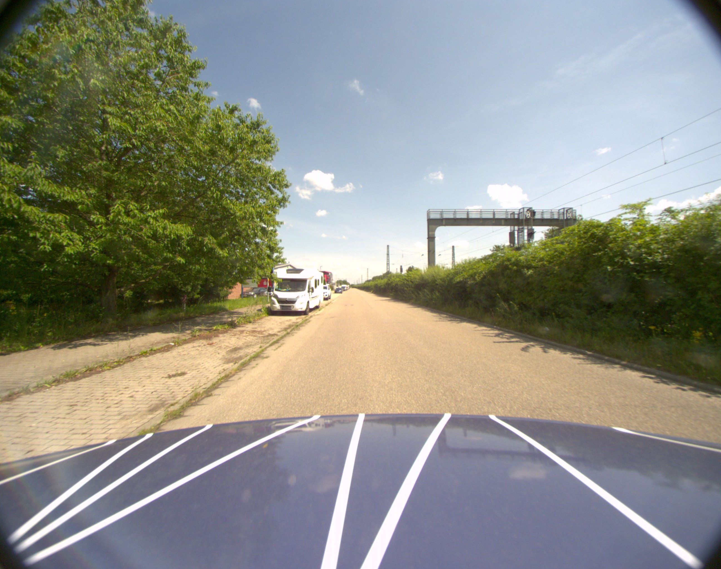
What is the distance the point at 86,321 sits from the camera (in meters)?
8.66

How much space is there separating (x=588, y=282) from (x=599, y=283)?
250 millimetres

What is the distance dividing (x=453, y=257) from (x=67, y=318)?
197ft

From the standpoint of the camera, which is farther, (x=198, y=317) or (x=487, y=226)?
(x=487, y=226)

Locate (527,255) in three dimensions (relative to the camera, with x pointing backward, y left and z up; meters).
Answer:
(-8.96, -5.91, 1.04)

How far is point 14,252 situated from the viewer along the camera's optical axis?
6434mm

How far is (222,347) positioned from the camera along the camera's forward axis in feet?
23.9

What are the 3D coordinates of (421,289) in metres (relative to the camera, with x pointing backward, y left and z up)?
(-21.97, -5.27, -0.47)

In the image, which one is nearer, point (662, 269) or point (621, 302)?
point (662, 269)

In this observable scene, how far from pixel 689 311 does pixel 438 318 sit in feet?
27.3

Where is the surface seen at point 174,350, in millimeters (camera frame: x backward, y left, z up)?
(-6694, 4894, -1728)

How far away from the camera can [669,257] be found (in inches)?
184

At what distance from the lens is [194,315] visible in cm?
1298

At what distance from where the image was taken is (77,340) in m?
7.27

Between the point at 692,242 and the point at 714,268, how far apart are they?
1219 mm

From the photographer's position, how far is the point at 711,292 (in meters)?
4.10

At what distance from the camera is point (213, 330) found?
9089 mm

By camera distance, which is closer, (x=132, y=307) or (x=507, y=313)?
(x=507, y=313)

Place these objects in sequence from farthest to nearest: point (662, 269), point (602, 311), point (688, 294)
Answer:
point (602, 311) > point (662, 269) > point (688, 294)

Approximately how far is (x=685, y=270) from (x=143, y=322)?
50.4 ft

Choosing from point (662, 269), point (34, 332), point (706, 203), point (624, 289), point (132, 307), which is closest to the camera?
point (706, 203)

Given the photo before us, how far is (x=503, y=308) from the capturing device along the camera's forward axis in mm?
9064

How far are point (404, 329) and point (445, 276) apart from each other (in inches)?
277
